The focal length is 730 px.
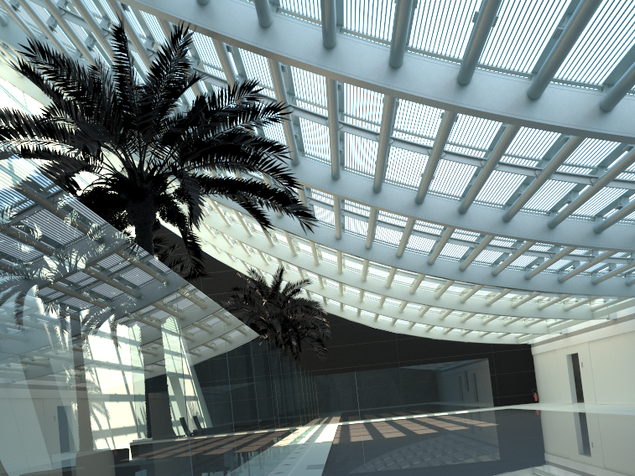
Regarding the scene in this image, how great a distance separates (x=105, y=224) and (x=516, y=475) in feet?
23.2

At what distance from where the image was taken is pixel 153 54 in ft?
46.8

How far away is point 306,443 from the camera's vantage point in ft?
70.8

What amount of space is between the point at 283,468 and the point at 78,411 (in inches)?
410

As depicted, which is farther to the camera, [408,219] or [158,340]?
[408,219]

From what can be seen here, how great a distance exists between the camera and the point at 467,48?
9667mm

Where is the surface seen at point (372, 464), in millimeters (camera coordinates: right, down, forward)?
(1037, 4229, 13314)

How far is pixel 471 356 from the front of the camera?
40050mm

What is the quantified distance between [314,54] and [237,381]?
4733 mm

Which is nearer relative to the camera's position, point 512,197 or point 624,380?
point 512,197

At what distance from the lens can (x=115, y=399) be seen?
480 centimetres

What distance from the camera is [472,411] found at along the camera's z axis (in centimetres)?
3731

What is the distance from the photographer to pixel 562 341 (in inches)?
1354

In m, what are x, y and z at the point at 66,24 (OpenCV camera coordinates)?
(-4.89, -4.10, 14.83)

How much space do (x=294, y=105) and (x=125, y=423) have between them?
968cm

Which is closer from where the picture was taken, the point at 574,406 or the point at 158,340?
the point at 158,340

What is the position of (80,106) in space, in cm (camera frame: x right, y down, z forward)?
(-300, -164, 949)

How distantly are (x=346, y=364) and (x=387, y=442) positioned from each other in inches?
821

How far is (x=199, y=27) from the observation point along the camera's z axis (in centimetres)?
1090

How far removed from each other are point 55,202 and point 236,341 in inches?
270

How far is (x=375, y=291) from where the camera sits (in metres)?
28.3

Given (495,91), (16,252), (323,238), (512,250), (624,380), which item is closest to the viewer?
(16,252)

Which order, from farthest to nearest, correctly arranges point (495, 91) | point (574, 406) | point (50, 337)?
point (574, 406) > point (495, 91) > point (50, 337)
